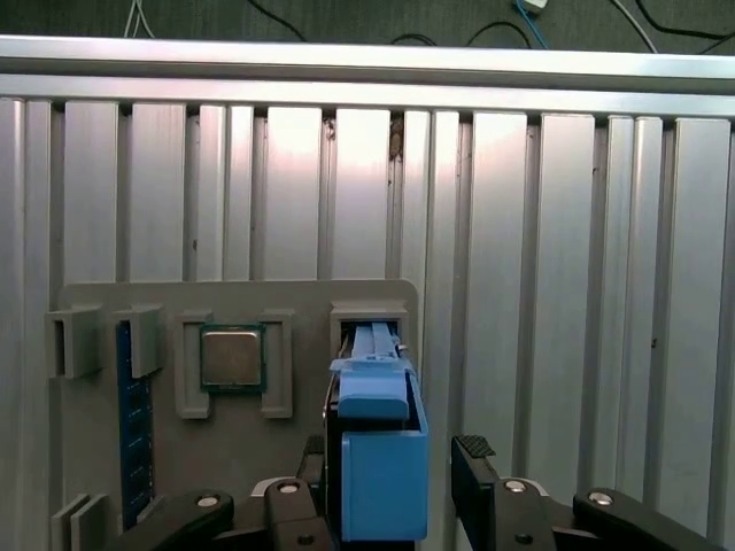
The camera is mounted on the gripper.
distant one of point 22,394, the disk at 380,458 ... Point 22,394
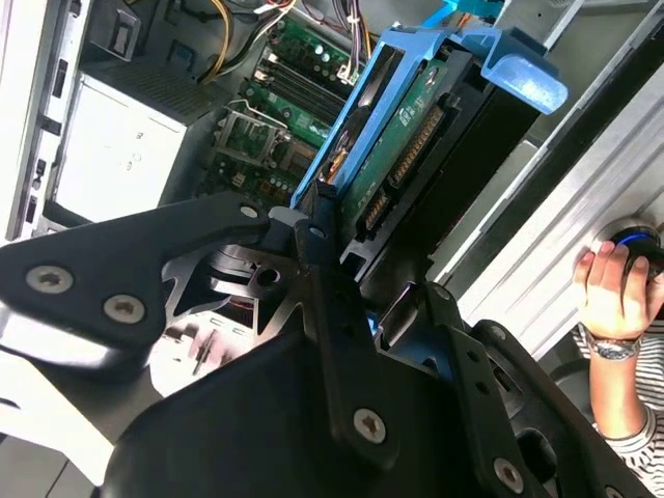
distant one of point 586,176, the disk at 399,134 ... Point 586,176
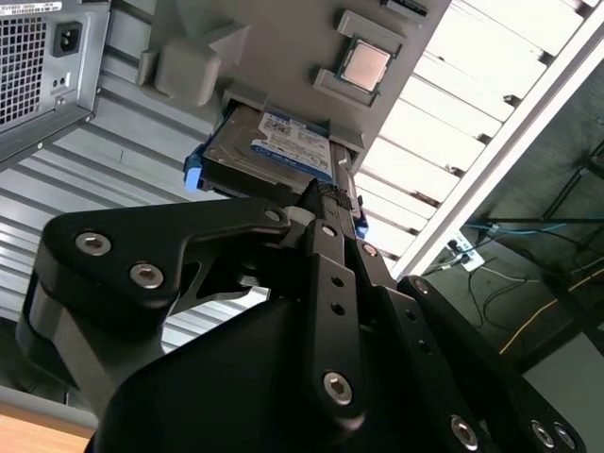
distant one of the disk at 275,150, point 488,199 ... Point 488,199
